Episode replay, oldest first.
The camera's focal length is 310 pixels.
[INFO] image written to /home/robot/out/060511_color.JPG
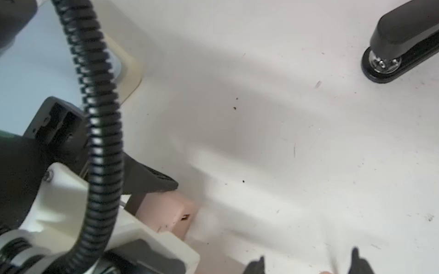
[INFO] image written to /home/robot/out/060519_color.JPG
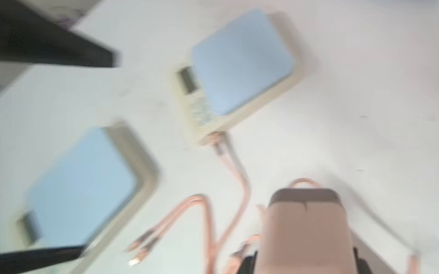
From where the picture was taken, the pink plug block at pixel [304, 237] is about 8.5cm away.
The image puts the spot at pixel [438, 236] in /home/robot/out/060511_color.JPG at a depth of 21.4cm.
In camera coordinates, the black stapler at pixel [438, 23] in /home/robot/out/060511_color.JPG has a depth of 19.5cm.
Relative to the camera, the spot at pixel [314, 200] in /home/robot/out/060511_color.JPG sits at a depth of 25.4cm.
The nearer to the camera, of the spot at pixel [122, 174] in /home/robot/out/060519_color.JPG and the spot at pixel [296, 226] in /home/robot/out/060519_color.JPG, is the spot at pixel [296, 226] in /home/robot/out/060519_color.JPG.
